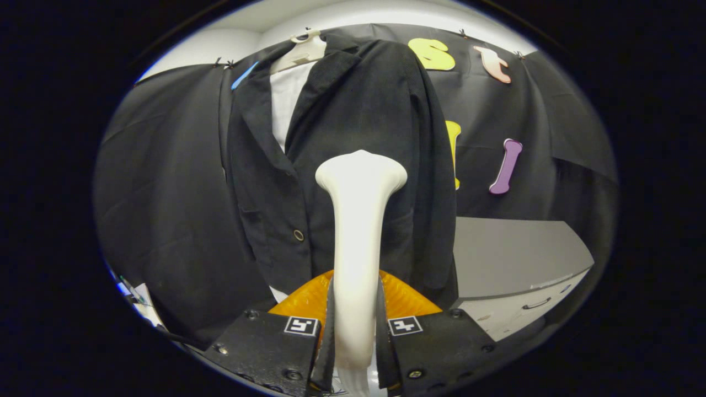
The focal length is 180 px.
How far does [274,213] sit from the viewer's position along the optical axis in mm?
287

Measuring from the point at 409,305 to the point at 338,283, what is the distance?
0.05 metres

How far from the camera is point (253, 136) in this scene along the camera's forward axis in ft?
0.77

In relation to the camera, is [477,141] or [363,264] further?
[477,141]

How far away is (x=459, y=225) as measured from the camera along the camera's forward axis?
39.7 centimetres

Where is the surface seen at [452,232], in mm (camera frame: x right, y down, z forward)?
(141, 55, 237)

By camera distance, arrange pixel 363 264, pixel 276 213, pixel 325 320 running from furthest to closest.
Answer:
1. pixel 276 213
2. pixel 363 264
3. pixel 325 320

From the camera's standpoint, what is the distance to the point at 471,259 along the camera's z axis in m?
0.27

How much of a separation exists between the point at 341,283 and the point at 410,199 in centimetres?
16.8

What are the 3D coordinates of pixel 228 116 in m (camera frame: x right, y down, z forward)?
(-0.716, -0.533, 0.661)

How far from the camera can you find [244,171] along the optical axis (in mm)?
279

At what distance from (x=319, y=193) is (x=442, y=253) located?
22.4 centimetres

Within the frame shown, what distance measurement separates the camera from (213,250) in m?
0.65

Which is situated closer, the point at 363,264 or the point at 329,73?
the point at 363,264

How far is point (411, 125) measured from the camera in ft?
0.70

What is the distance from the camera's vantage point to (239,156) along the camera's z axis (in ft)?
0.89

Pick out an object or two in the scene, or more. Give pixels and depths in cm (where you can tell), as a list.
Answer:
- black jacket [353, 110]: 21.7 cm
- white hanger [304, 50]

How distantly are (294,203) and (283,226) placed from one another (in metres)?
0.06
